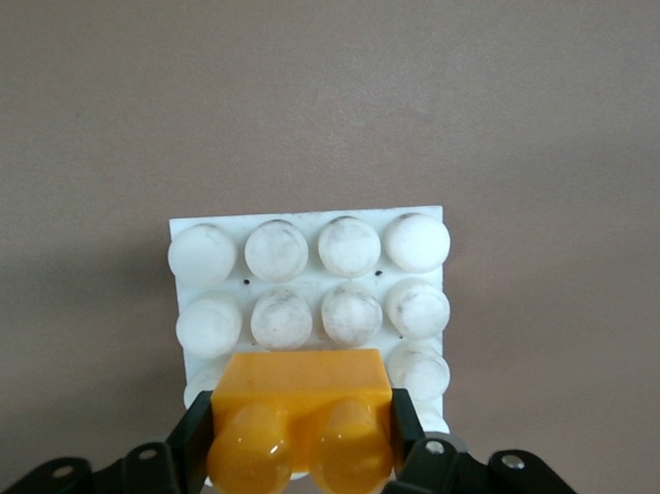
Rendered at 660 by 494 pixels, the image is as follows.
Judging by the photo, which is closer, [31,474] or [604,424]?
[31,474]

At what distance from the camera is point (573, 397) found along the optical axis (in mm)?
223

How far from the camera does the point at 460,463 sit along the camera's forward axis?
10.6cm

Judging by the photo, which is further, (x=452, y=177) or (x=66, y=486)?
(x=452, y=177)

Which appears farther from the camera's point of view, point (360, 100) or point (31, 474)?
point (360, 100)

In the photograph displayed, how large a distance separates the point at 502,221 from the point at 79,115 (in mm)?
204

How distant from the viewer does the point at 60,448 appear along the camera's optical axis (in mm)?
199

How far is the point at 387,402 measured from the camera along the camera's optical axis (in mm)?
139

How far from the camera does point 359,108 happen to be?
19.1 centimetres

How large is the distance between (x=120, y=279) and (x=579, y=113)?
0.237 metres

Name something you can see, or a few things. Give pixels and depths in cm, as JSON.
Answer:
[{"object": "yellow block", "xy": [302, 418], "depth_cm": 13.7}]

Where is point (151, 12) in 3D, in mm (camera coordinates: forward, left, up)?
(177, 77, 102)

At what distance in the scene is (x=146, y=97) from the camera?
0.596 ft

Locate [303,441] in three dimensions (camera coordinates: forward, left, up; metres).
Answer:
(0.137, 0.009, -0.066)

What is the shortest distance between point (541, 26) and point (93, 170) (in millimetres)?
219

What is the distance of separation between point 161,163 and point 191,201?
2.1 cm

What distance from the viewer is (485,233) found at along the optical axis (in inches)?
8.09

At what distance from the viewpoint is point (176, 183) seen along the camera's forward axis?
188 mm
